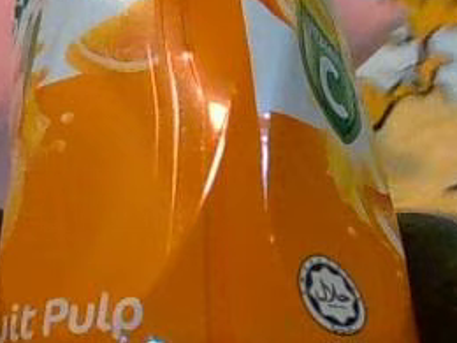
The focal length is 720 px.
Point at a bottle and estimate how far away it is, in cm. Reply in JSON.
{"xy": [197, 148], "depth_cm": 6.8}
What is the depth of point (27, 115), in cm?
8.1
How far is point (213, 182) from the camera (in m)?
0.067
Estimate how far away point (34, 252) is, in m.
0.071
